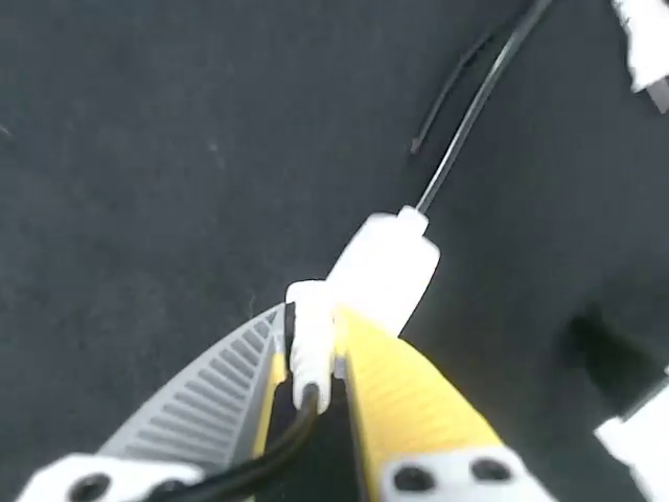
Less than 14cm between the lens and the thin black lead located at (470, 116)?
No
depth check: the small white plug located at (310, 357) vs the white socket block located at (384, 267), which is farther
The white socket block
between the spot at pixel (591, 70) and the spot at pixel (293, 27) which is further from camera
The spot at pixel (591, 70)
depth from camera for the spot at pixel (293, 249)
18.2cm
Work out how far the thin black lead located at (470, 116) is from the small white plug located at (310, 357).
12.5cm
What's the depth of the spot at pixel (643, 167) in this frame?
21.8cm
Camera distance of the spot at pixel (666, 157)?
22.1cm
